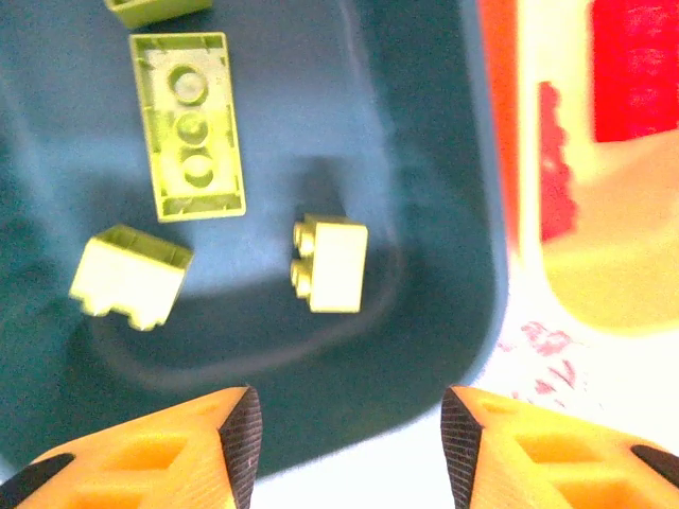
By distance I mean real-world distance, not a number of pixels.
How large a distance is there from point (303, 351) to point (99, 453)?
0.123m

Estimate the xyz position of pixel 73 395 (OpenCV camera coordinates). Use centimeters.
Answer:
(-9.2, 4.8, 14.0)

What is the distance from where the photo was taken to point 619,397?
0.813ft

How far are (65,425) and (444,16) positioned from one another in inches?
6.82

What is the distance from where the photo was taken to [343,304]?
15.7 centimetres

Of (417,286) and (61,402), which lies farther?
(417,286)

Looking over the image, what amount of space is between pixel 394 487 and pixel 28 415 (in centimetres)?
17.7

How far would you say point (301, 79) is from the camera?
0.541ft

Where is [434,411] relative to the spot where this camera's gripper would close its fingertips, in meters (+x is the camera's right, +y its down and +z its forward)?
(0.029, 0.018, 0.045)

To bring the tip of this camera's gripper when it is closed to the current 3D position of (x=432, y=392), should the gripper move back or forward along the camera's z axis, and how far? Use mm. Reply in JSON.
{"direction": "forward", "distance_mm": 49}

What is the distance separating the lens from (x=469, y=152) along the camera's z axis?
131mm

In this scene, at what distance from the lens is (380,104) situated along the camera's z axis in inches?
6.72

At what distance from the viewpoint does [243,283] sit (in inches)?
6.97

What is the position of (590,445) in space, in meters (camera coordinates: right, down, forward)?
(0.039, 0.030, 0.064)

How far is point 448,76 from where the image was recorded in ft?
0.427

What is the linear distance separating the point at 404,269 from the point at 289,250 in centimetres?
5.3

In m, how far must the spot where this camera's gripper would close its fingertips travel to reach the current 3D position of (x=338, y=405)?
0.062

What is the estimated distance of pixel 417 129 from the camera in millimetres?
156

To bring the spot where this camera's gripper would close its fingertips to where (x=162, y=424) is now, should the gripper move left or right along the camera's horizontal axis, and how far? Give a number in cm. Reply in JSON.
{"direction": "left", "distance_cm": 3.4}

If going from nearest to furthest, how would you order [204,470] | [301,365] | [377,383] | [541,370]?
[204,470] < [377,383] < [301,365] < [541,370]

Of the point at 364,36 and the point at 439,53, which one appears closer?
the point at 439,53

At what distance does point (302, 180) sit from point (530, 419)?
0.128 metres

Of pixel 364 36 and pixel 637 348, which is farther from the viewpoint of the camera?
pixel 637 348

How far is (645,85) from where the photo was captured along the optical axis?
0.181 metres

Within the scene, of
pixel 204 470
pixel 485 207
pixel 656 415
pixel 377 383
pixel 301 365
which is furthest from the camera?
pixel 656 415

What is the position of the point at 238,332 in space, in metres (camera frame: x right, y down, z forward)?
(-0.046, 0.034, 0.181)

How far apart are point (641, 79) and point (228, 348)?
8.52 inches
